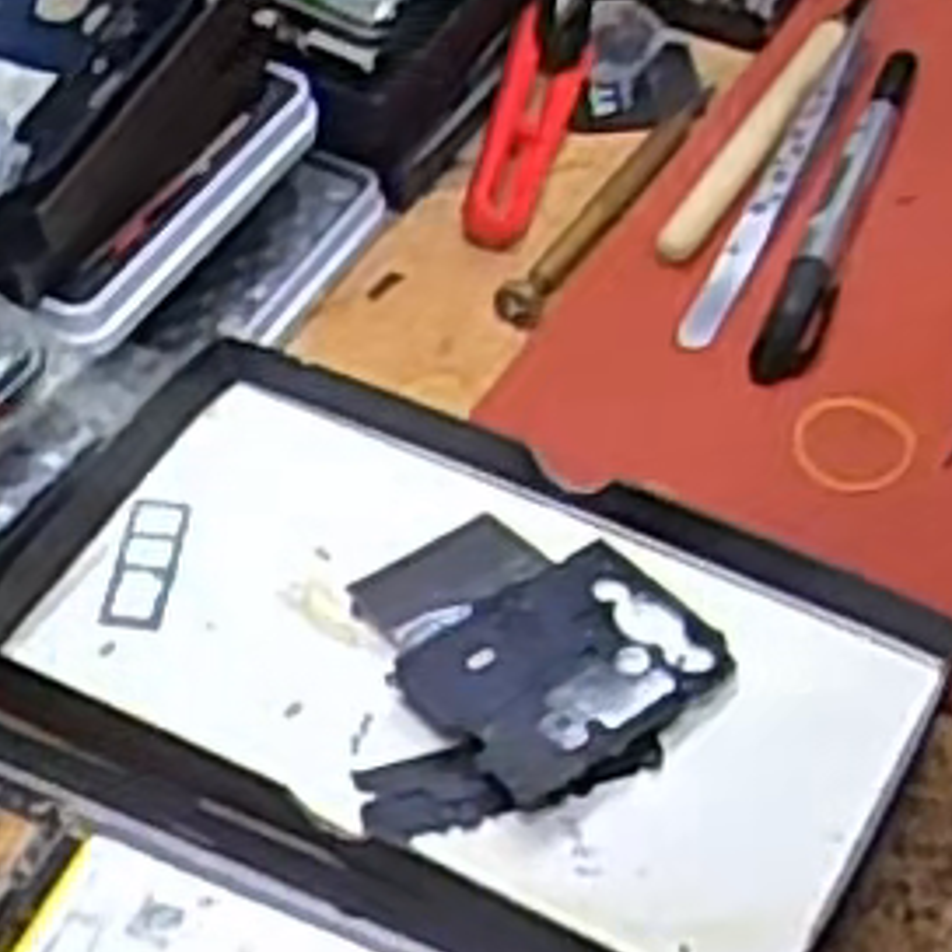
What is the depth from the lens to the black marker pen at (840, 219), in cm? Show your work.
Opposite edges: (913, 54), (768, 388)
Physical span parallel to the image plane ≈ 9.9 cm
Span in pixels = √((913 − 768)² + (388 − 54)²) = 364 px
Focal length ≈ 2060 px
Depth = focal length × physical span ÷ span in pixels = 2060 × 9.9 ÷ 364 = 56.0 cm
